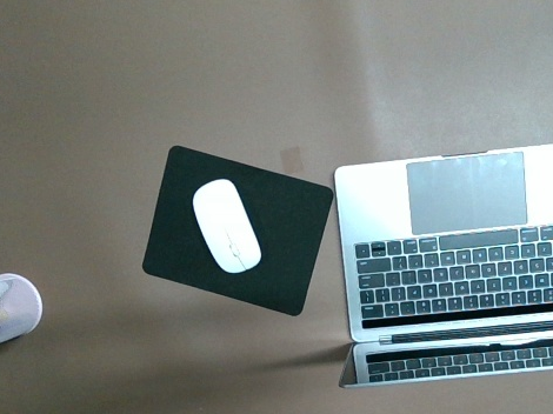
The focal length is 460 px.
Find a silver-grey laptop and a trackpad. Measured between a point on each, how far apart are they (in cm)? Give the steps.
Silver-grey laptop: at (472, 251), depth ≈ 53.3 cm
Trackpad: at (472, 192), depth ≈ 52.6 cm
Difference in the image plane ≈ 6.8 cm
Depth difference = 53.3 - 52.6 = 0.7 cm
Distance = sqrt(difference in the image plane^2 + depth difference^2) = sqrt(6.8^2 + 0.7^2) = 6.8 cm
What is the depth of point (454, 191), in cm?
52.7
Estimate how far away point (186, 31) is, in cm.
52.8
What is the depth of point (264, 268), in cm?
55.3
